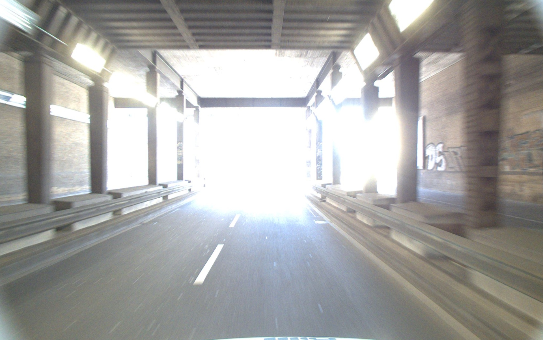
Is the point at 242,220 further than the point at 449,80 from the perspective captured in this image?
No

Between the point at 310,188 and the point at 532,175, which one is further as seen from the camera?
the point at 310,188

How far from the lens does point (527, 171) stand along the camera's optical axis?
16.0 m

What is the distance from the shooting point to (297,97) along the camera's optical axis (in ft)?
106

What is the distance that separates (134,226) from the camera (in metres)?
12.9

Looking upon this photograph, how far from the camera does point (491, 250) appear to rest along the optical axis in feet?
16.2

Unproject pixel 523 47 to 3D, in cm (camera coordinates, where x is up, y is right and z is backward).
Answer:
(313, 681, -1258)

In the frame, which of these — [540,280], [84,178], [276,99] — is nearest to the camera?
[540,280]

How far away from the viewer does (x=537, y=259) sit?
420 centimetres

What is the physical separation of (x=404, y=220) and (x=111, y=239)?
6.60 meters

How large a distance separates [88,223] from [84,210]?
0.50 meters

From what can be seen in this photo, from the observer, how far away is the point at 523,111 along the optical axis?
16223 mm

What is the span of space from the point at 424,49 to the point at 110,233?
27.3 ft

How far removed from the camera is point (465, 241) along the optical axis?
553 centimetres

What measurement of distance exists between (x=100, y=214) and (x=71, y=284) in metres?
5.22

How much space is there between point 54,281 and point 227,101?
2687 cm

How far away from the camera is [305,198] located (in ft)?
76.3

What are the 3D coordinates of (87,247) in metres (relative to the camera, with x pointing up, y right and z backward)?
(-1.57, -3.88, -9.41)

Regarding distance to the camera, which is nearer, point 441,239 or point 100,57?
point 441,239

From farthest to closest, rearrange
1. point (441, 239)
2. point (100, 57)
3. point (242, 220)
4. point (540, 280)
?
point (242, 220) → point (100, 57) → point (441, 239) → point (540, 280)

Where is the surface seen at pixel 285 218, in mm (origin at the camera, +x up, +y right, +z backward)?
(-1536, 307, -14266)

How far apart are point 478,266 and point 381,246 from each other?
3.02 metres

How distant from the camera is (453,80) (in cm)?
2218
